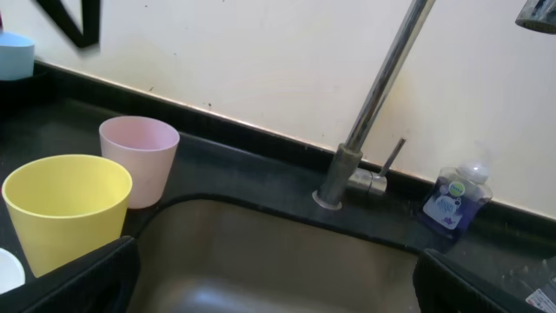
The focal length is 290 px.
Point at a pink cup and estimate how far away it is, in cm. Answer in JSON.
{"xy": [139, 161], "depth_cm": 27.2}
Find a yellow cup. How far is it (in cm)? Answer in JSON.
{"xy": [67, 209], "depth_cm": 23.4}
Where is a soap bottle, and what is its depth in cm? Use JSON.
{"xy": [456, 196], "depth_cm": 42.2}
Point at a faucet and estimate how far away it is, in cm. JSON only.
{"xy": [373, 113], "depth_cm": 35.8}
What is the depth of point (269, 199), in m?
0.39
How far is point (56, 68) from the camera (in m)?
0.44
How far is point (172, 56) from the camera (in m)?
0.44
